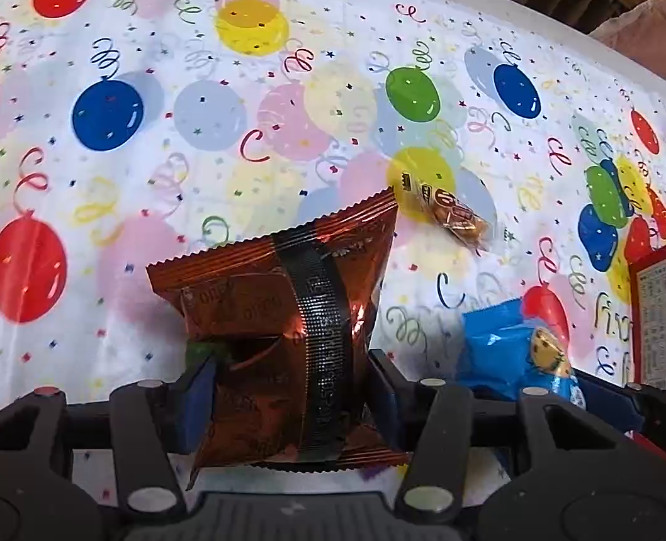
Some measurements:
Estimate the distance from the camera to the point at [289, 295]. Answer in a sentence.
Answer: Measured from the camera, the point at [289, 295] is 12.9 centimetres away.
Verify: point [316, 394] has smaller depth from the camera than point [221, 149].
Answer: Yep
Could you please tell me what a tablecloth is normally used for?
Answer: Covering and protecting a table
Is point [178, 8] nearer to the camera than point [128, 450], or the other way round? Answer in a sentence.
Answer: Between point [128, 450] and point [178, 8], the lens is nearest to point [128, 450].
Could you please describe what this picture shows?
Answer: A black gripper is positioned around a shiny reddish-brown packet on a balloon-patterned covering, with a small clear-wrapped item and a blue packet nearby.
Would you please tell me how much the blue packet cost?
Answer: I'm sorry, but I can't tell its price from the photo.
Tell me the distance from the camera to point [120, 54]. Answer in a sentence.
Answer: In this image, the depth of point [120, 54] is roughly 21.7 centimetres.
